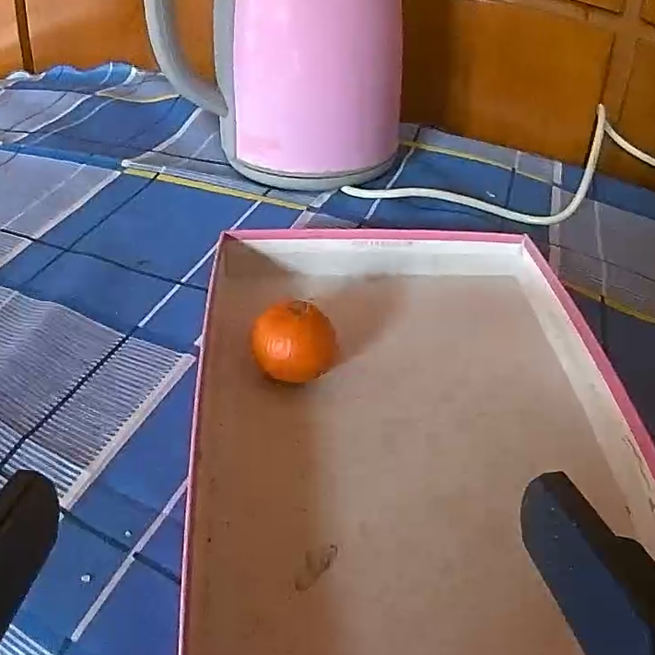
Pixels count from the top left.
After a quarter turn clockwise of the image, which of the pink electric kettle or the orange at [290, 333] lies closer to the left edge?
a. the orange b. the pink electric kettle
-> a. the orange
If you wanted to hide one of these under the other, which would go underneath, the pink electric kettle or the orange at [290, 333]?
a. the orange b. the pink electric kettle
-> a. the orange
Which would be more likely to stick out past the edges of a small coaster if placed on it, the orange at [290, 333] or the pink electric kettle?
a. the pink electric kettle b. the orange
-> a. the pink electric kettle
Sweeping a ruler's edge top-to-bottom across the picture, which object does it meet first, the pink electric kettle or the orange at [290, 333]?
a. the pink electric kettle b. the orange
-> a. the pink electric kettle
